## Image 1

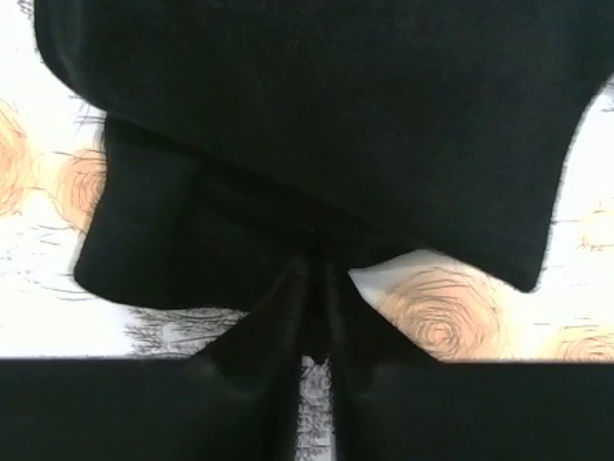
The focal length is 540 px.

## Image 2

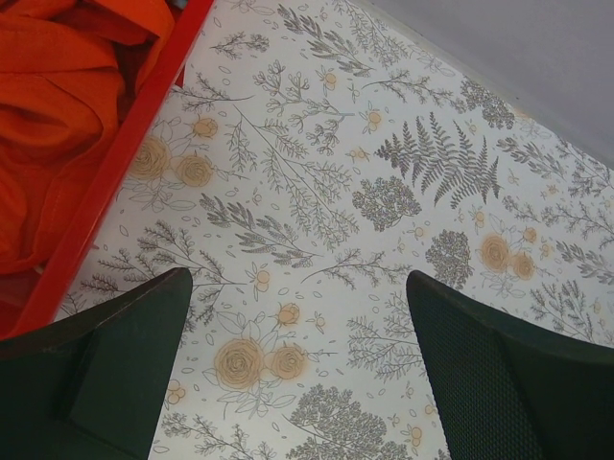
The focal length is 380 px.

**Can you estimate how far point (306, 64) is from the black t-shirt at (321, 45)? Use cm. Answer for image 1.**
0.5 cm

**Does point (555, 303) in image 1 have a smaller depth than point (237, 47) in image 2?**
yes

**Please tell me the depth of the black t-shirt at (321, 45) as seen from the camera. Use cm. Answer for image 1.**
11.1 cm

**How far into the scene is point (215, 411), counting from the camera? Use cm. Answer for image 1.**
4.1 cm

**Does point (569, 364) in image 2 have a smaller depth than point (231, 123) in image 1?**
yes

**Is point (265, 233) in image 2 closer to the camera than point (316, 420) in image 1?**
no

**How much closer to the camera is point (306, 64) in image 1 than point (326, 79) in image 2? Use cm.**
24.9 cm

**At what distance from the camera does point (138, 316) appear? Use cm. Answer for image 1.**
16.4 cm

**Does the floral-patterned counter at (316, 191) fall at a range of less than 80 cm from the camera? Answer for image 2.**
yes

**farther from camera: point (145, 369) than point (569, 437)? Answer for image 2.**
yes

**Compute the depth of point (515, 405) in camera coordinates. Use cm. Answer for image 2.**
7.5 cm

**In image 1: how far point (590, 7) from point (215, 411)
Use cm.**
11.2 cm

